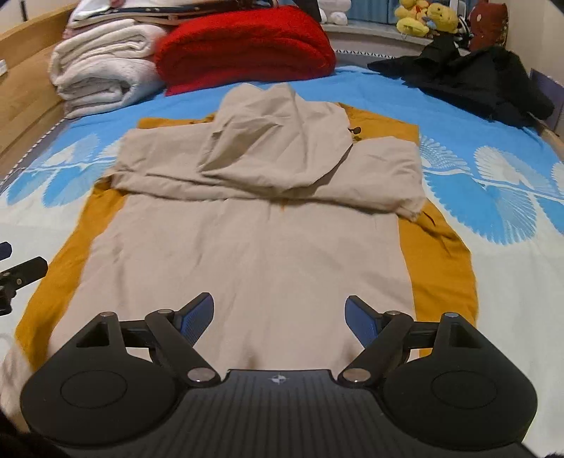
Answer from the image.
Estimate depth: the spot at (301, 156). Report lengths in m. 0.378 m
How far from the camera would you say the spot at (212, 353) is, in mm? 233 mm
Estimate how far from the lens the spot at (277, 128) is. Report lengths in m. 0.392 m
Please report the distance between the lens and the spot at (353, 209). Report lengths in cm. 34.7 cm
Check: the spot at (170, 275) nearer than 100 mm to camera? No
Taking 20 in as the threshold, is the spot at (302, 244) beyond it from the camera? No
